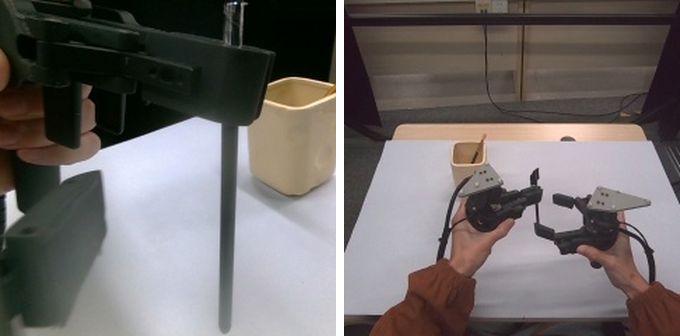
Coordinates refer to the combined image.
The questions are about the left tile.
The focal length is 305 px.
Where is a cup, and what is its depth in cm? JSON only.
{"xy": [297, 132], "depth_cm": 29.7}
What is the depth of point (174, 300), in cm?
25.3
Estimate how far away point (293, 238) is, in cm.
29.4
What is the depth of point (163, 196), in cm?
38.2
